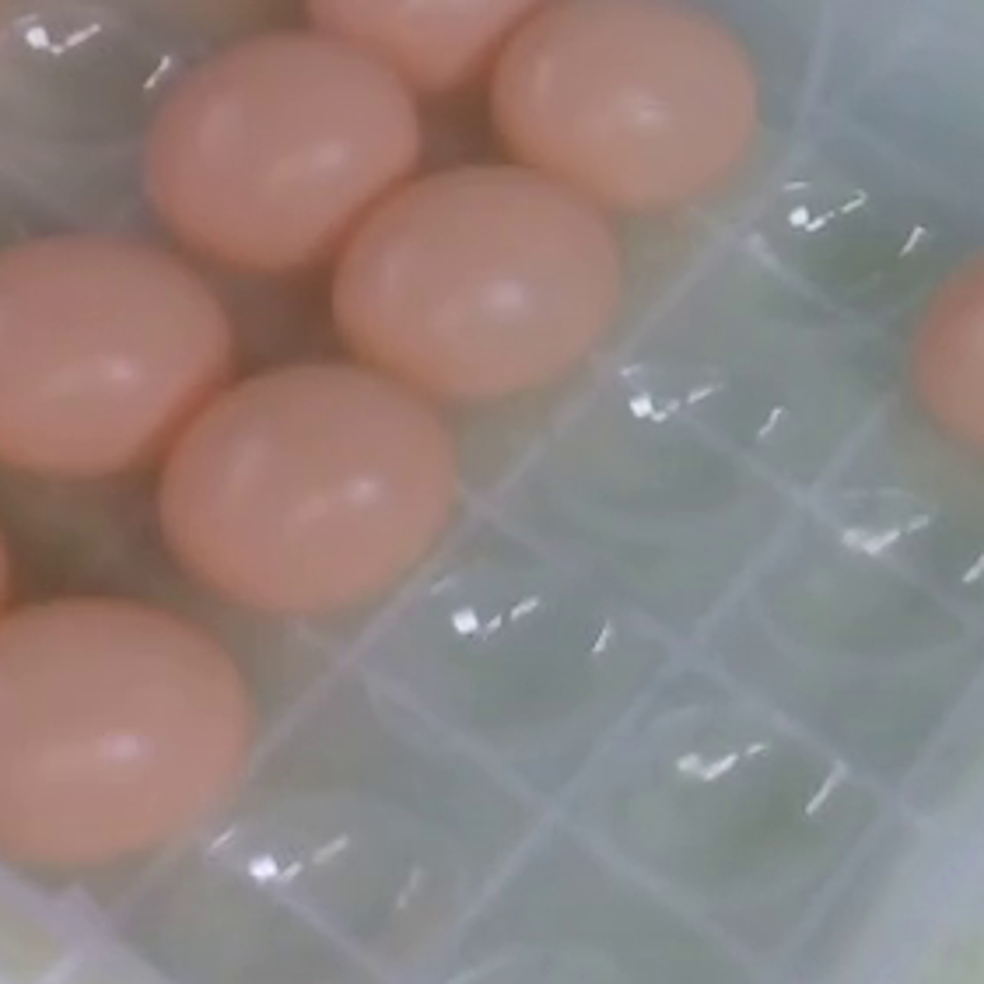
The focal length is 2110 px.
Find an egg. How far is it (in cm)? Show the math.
Position in the image: (75, 733)
Endpoints: (33, 606), (116, 855)
Size in pixels = √((116 − 33)² + (855 − 606)²) = 262 px
Actual size ≈ 4.4 cm
Distance from the camera = focal length × actual size ÷ size in pixels = 2110 × 4.4 ÷ 262 = 35.4 cm
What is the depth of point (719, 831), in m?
0.381
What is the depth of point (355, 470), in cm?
36.9
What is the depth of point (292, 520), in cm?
36.6
